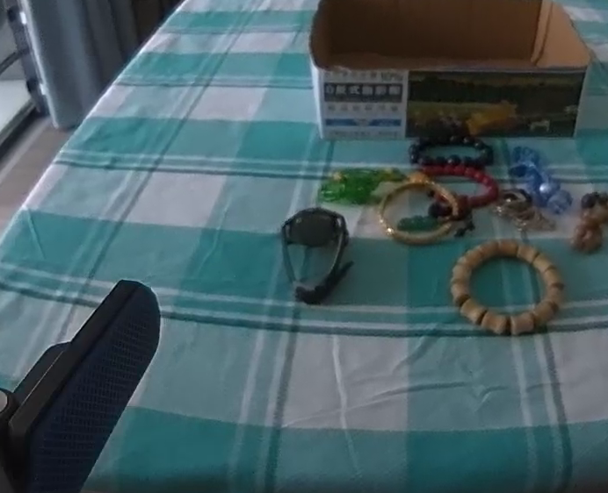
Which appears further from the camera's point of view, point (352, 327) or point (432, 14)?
point (432, 14)

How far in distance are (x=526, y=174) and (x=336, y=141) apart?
0.192 meters

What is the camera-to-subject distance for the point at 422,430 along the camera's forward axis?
0.315m

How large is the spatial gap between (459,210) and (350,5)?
337mm

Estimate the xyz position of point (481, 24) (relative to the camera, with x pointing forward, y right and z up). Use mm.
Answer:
(625, 226, 282)

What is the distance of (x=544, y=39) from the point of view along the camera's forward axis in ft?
1.995

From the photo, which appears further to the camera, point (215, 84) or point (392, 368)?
point (215, 84)

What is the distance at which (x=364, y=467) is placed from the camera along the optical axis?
0.300 meters

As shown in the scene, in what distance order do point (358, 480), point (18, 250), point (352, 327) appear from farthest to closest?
point (18, 250)
point (352, 327)
point (358, 480)

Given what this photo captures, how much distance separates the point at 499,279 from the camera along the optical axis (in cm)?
39.5

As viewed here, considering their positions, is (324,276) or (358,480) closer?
(358,480)

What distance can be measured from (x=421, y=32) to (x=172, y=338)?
49.5 centimetres

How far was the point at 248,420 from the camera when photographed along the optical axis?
0.329 meters

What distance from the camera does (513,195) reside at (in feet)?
1.458

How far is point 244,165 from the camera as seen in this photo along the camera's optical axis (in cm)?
52.4

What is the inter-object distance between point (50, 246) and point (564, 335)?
0.422 m

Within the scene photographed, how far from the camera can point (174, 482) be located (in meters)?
0.303

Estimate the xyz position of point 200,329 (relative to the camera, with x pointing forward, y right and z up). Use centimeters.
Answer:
(38.4, -7.4, -6.1)

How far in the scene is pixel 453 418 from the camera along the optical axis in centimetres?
31.7

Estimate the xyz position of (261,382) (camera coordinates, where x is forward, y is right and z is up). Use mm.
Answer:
(350, -29, -90)

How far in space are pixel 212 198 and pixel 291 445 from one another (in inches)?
9.78

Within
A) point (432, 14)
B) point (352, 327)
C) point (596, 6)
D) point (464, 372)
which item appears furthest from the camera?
point (596, 6)

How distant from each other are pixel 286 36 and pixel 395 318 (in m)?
0.518
